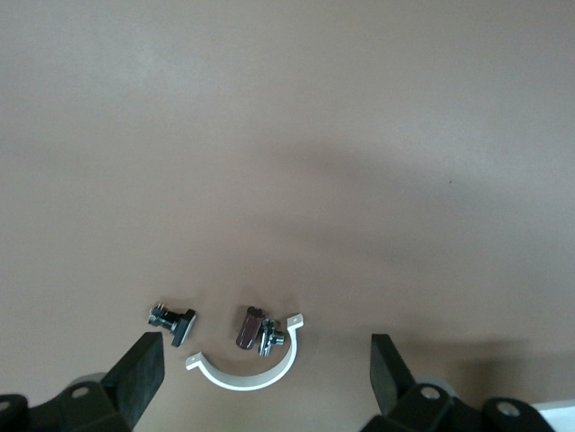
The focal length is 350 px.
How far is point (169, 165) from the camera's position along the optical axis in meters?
0.480

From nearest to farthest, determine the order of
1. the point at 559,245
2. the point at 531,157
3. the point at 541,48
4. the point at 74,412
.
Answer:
the point at 74,412 → the point at 541,48 → the point at 531,157 → the point at 559,245

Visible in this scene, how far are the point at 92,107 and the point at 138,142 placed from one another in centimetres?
6.9

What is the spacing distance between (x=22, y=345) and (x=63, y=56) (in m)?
0.428

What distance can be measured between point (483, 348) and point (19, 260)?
2.498ft

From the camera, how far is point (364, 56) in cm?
46.2

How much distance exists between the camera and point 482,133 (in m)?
0.506

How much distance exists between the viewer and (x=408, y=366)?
2.007 feet

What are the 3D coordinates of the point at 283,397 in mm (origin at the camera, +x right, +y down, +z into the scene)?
(-7, 315, 605)

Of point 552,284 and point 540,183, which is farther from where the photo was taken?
point 552,284

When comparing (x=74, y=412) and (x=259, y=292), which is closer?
(x=74, y=412)

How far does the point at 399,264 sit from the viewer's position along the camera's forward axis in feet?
1.817

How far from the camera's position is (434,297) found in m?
0.576

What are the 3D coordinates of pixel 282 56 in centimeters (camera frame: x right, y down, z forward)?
(-0.6, -20.5, 45.4)

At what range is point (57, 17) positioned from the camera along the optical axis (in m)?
0.420

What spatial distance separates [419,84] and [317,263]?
0.292 metres

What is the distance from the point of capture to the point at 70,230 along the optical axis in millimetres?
493

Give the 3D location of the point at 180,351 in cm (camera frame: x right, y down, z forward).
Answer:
(-17.3, 21.9, 56.3)

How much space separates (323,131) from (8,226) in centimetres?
45.4

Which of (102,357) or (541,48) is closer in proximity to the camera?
(541,48)

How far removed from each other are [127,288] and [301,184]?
0.302 meters

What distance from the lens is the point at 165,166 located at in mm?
480

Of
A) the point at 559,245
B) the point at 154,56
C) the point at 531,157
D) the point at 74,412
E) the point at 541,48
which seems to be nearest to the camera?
the point at 74,412
